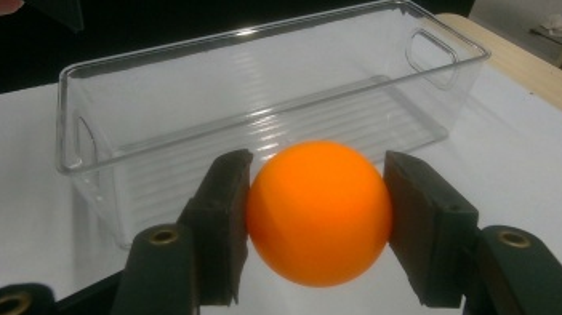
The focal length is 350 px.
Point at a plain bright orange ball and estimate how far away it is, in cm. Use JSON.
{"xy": [319, 202], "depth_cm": 7.0}
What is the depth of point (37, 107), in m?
0.304
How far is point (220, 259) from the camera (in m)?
0.069
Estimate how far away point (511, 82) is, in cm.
32.7
